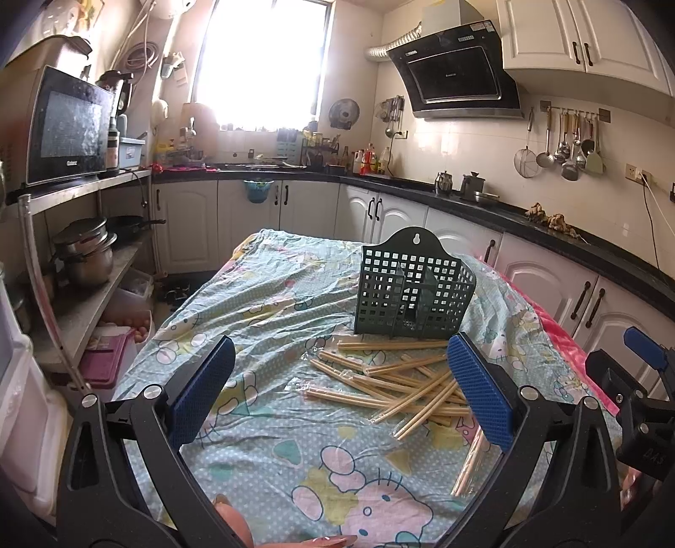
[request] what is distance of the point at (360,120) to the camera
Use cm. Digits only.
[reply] 214
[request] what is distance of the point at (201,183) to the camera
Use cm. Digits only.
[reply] 133
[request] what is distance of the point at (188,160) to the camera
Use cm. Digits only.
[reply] 140
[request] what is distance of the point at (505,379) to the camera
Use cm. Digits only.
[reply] 7
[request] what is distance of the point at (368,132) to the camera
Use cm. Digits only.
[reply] 221
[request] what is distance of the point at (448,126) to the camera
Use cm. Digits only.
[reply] 149
